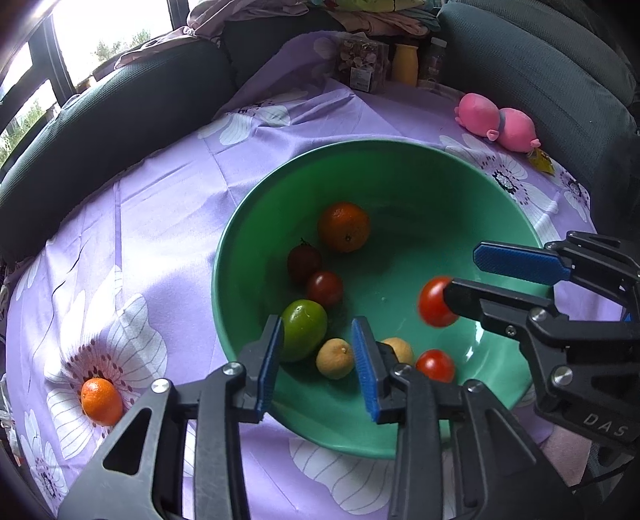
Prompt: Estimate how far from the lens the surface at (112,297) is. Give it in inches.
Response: 6.7

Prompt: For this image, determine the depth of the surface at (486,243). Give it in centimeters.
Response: 11.2

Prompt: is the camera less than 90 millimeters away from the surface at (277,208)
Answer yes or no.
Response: No.

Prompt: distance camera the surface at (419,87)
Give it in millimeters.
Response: 456

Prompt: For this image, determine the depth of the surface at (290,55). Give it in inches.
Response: 13.9

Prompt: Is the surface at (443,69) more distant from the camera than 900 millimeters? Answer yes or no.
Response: No.

